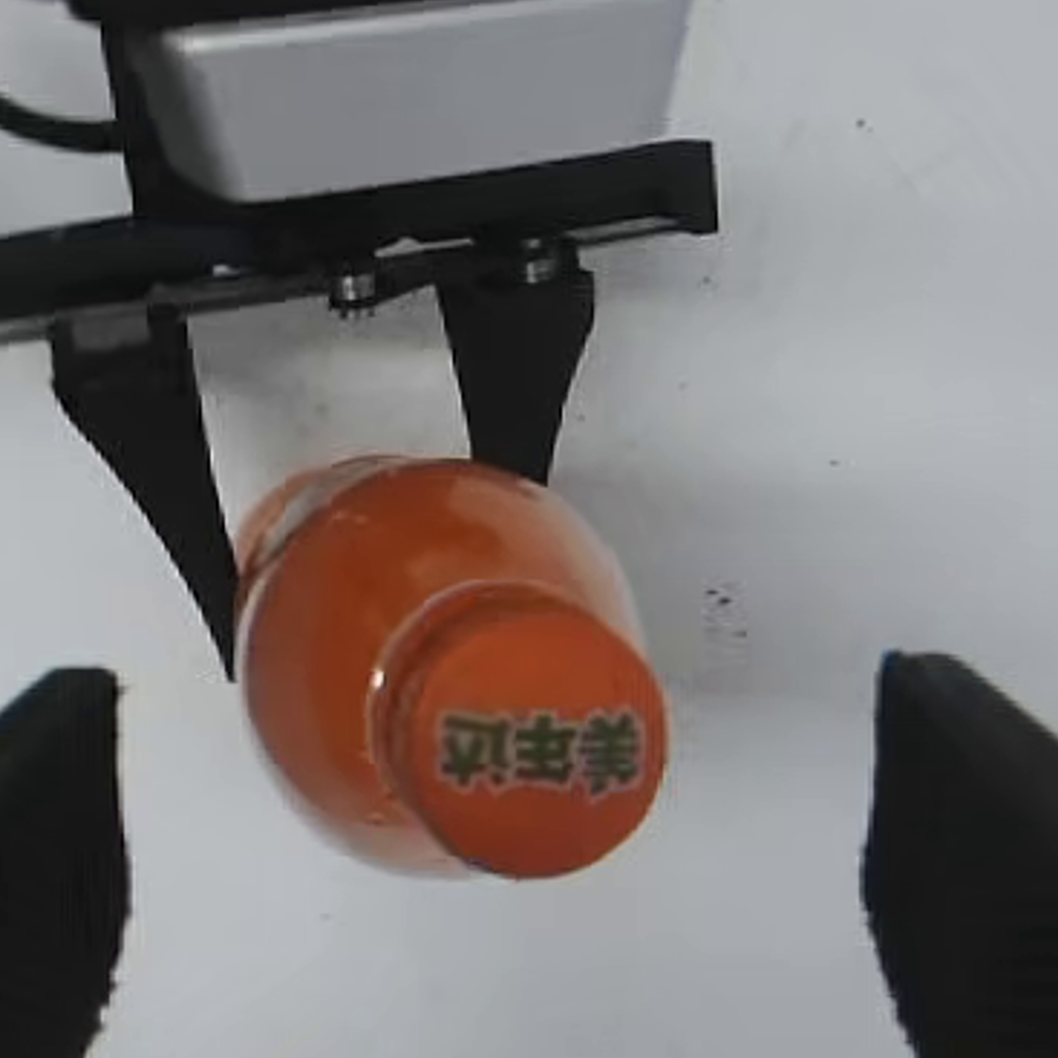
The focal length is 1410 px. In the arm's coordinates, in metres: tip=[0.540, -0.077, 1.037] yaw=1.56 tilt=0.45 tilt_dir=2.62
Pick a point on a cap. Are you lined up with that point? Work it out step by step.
Cap: pixel (523, 733)
Spot straight below the gripper: (432, 703)
Error right in the image ≈ 0.009 m
Error up in the image ≈ -0.003 m
Image right, in the arm's axes = (cos(yaw), sin(yaw)) = (cos(1.56), sin(1.56)) = (0.011, 1.000)
Image up, in the arm's axes = (-sin(yaw), cos(yaw)) = (-1.000, 0.011)
Move = error right × image right + error up × image up = 0.009 × (0.011, 1.000) + (-0.003) × (-1.000, 0.011) = (0.003, 0.009) m
New position = tip + move = (0.540, -0.077) + (0.003, 0.009) = (0.543, -0.068) m
Distance to move = √(0.003² + 0.009²) = 0.009 m
Lined up (within 0.02 m)? 0.009 < 0.02, so yes
